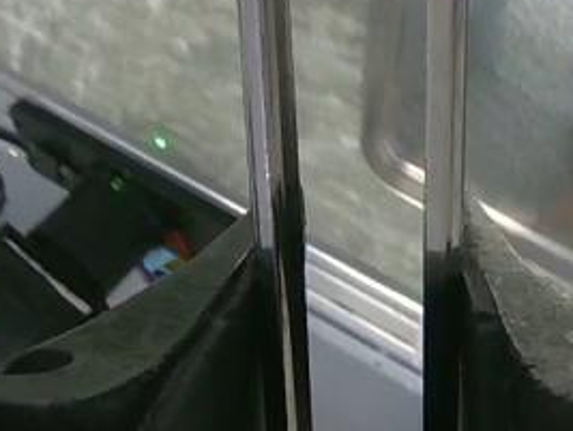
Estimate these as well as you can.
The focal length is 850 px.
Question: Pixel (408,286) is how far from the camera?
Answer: 0.454 metres or so.

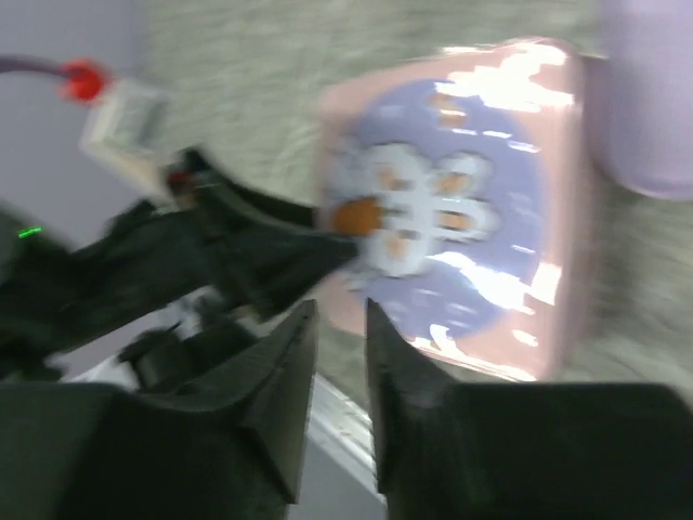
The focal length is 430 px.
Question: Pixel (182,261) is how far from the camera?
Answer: 0.257 metres or so.

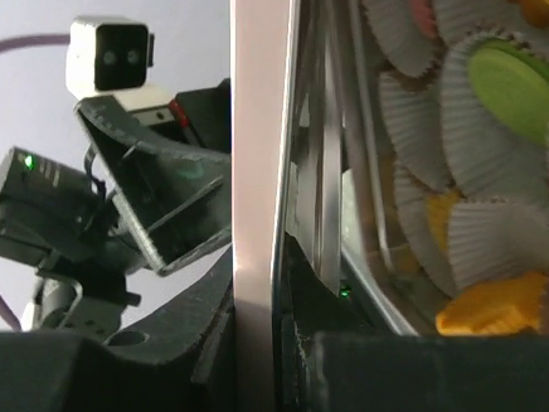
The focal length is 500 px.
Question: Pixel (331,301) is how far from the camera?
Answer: 0.093 metres or so.

